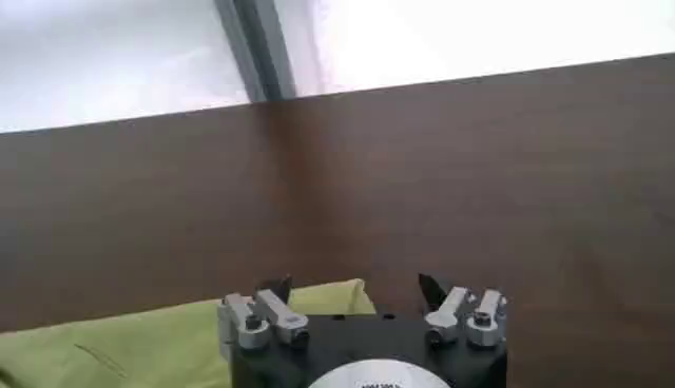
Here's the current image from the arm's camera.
Measured in 3D, the distance from pixel (82, 243) to pixel (296, 121) is 10.4 inches.
Taking depth into account, pixel (361, 26) and pixel (330, 238) are 18.8 inches apart.
The camera is separated from pixel (330, 238) by 11.3 inches.
In camera coordinates, pixel (366, 236) has a depth of 11.1 inches.
Pixel (82, 243) lies at roughly 13.3 inches from the camera.
